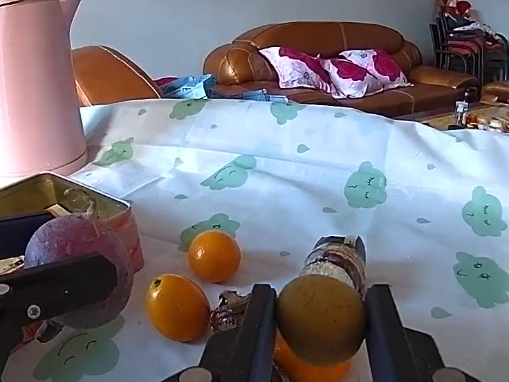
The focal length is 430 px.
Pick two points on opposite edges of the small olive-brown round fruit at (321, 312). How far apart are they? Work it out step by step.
Actual span ≈ 2.5 cm
Opposite edges: (321, 275), (321, 366)
Span in pixels = 366 - 275 = 91 px
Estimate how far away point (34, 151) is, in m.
0.417
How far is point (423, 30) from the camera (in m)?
4.203
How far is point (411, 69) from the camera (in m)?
3.495
